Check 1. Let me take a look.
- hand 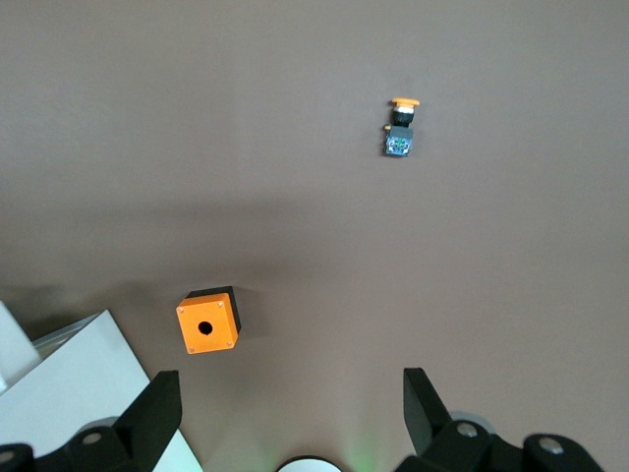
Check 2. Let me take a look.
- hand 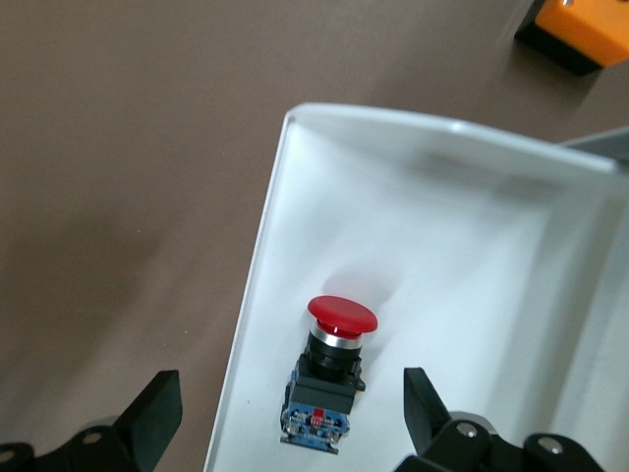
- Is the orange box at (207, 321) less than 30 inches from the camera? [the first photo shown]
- Yep.
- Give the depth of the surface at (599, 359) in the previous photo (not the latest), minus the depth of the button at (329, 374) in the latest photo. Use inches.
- 17 inches.
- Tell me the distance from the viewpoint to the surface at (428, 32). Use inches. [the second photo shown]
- 13 inches.
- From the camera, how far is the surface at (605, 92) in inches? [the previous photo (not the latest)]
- 21 inches.
